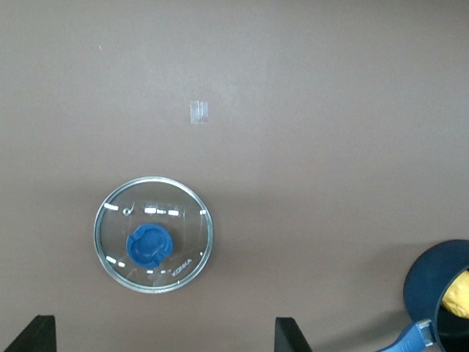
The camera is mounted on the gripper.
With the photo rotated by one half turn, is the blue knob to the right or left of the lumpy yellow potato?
right

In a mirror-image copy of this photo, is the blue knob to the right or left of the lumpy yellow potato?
right

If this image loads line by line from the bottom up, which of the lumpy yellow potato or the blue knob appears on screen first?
the lumpy yellow potato

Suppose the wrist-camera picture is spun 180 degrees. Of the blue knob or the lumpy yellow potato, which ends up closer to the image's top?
the lumpy yellow potato

